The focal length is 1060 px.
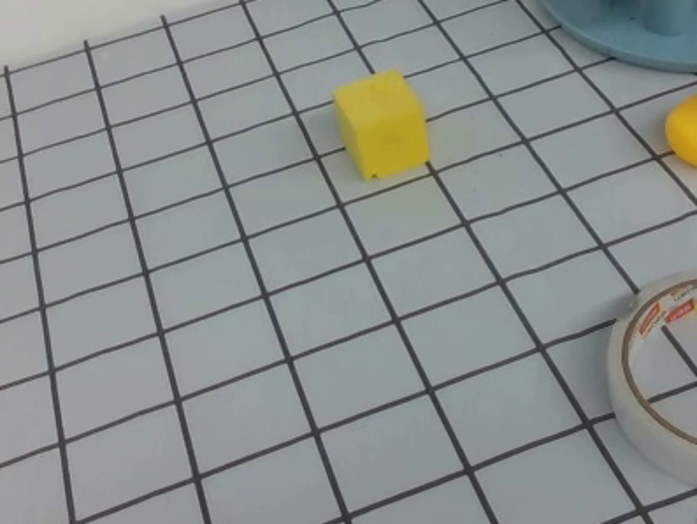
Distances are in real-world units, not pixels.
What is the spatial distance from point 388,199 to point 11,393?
0.612ft

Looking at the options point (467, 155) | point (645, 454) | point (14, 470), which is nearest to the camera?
point (645, 454)

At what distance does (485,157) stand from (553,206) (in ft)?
0.160

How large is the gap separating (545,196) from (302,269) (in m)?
0.116

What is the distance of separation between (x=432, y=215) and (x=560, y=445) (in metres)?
0.137

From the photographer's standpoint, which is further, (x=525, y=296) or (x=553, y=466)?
(x=525, y=296)

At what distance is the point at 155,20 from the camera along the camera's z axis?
649 millimetres

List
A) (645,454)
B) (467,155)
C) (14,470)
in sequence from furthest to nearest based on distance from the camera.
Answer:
(467,155), (14,470), (645,454)

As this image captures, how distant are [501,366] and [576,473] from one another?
0.056 m

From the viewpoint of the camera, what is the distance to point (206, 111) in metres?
0.576

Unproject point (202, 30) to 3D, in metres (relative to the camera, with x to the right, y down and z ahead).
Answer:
(-0.086, -0.137, 0.633)

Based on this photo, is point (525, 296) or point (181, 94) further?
point (181, 94)

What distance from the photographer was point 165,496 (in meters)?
0.408

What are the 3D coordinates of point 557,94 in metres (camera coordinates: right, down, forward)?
(0.106, -0.085, 0.536)

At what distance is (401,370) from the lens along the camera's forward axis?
1.410 feet

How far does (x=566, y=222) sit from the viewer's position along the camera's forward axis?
471 mm

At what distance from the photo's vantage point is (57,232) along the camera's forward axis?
0.526 metres

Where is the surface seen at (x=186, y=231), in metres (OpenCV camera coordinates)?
(-0.077, -0.015, 0.511)

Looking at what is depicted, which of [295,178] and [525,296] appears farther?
[295,178]

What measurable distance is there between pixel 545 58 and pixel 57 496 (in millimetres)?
324

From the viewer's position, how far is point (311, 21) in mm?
621

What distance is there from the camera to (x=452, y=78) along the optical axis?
56.1 cm

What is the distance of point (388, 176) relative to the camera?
51.3 centimetres
